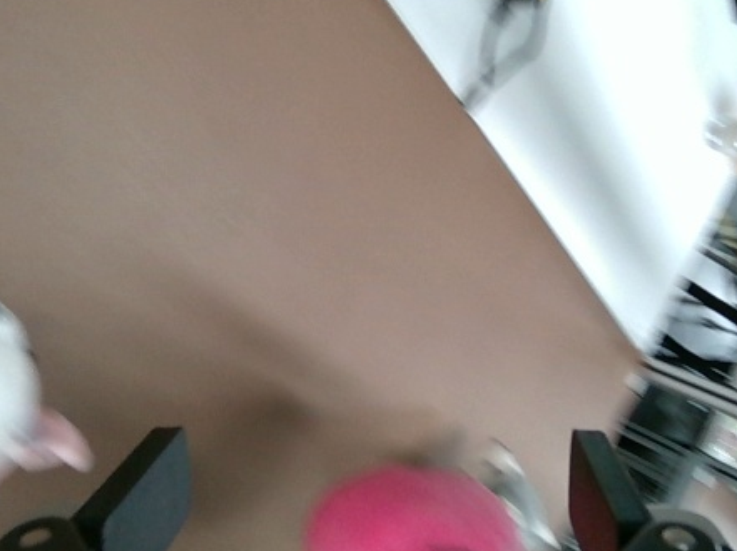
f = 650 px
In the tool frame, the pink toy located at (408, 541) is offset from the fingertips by 0.001 metres right, 0.223 metres down and 0.333 metres forward.
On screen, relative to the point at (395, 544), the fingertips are higher.
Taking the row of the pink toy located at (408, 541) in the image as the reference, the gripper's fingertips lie above it.
